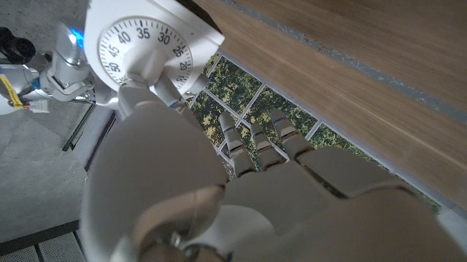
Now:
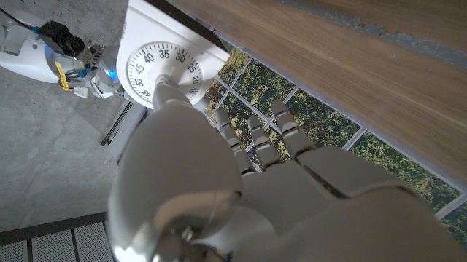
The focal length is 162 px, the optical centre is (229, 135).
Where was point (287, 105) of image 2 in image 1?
[256, 102]
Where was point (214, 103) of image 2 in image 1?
[187, 102]
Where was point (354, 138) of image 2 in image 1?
[312, 130]
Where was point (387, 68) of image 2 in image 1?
[329, 74]
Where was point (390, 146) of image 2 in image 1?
[340, 136]
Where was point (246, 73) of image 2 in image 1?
[216, 71]
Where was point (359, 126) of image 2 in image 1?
[316, 120]
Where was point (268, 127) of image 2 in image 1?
[240, 124]
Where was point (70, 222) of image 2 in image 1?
[32, 237]
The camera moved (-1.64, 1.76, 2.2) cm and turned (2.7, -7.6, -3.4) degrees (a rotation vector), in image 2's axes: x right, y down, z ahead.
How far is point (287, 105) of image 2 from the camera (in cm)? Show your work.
Match in image 1: (256, 102)
Lens distortion: small
Without the rotation = (256, 102) rotated by (-2.7, 7.6, 3.4) degrees = (280, 111)
Shift in x = 280 - 287 = -7 px, too small to triangulate
Depth by eye: about 50.5 cm
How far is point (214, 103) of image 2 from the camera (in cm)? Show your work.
Match in image 1: (187, 102)
Lens distortion: small
Without the rotation = (187, 102) rotated by (-2.7, 7.6, 3.4) degrees = (211, 109)
Shift in y = 109 - 103 = 6 px, too small to triangulate
Depth by eye: about 63.5 cm
